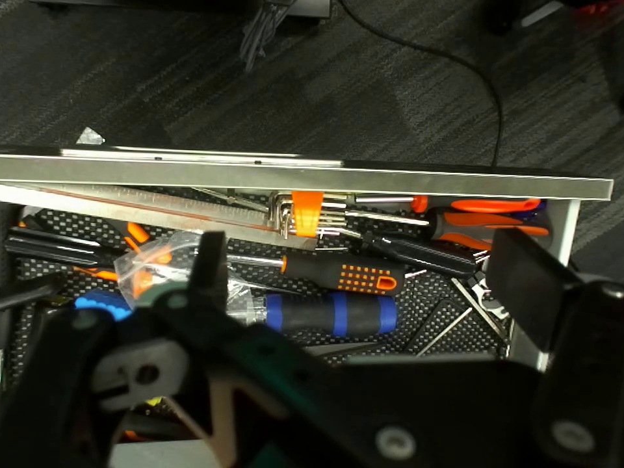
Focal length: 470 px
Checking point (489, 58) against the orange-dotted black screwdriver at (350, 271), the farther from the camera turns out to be point (489, 58).
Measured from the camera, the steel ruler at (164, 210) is 0.369 metres away.
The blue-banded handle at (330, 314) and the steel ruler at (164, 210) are 0.163 metres apart.
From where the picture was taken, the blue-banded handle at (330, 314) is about 0.410 metres away.
